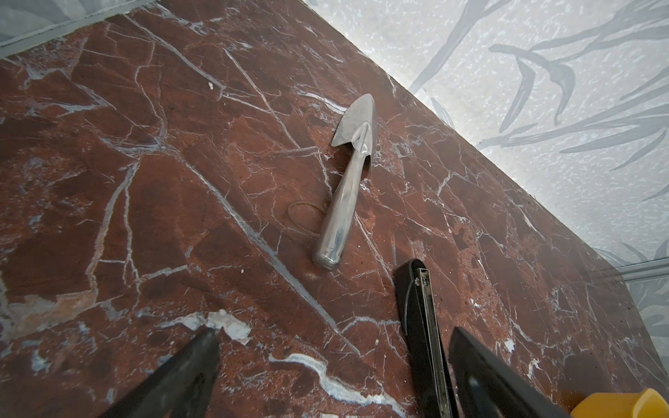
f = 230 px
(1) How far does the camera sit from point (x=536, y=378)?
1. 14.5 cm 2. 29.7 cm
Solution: 2
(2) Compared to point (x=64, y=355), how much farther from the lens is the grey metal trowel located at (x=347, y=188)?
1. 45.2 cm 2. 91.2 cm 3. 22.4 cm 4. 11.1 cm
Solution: 4
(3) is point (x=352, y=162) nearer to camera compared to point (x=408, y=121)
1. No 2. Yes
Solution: 2
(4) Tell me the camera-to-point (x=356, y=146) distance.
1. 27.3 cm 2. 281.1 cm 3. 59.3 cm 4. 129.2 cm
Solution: 1
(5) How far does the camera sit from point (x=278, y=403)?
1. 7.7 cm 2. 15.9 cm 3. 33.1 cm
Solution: 2
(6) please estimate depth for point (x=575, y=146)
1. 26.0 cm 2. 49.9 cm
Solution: 2
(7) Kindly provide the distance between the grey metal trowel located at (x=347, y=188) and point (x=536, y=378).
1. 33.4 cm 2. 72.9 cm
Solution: 1
